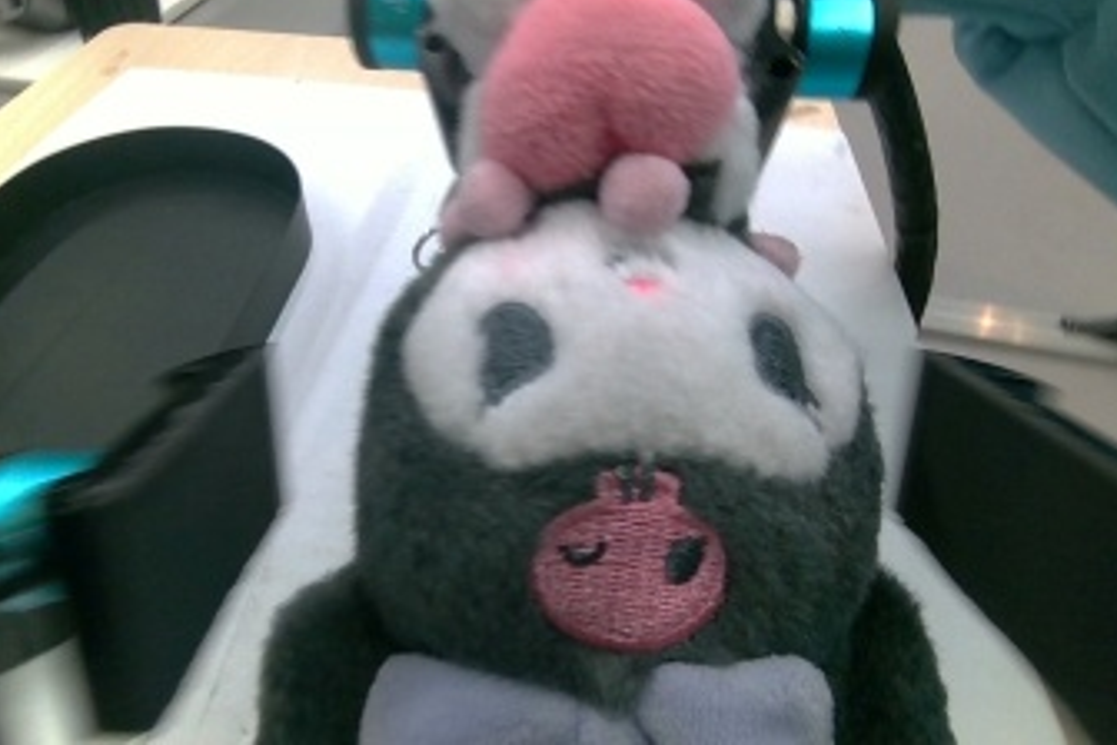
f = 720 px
> To grasp the embroidered pink skull badge, what opening width is needed? (Unit: inches) Format: JSON
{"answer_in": 0.6}
> How far back from the lens is the embroidered pink skull badge? (Unit: inches) Format: JSON
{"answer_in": 2.6}
